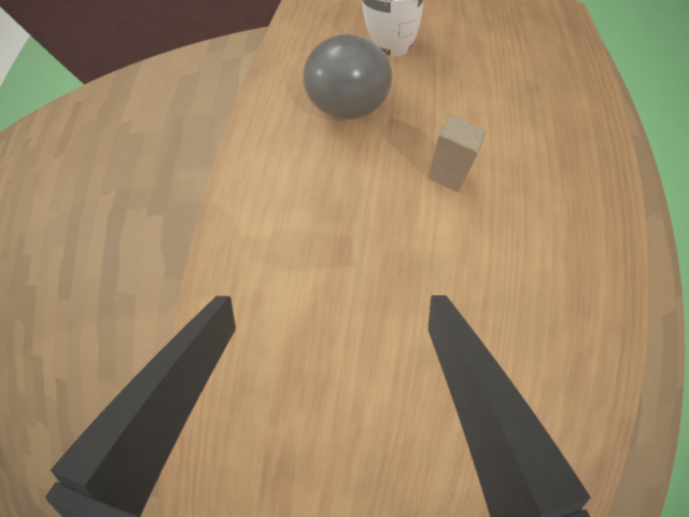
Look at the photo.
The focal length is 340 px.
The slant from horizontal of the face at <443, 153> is 90 deg.
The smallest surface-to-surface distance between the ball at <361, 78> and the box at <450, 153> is 52 millimeters.
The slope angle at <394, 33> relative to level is 84 deg.
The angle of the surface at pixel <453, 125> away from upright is 90 deg.
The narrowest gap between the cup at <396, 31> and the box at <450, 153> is 106 millimeters.
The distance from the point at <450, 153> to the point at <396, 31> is 128 millimeters.
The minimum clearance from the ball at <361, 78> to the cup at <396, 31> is 25 millimeters.
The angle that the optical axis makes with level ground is 76 deg.
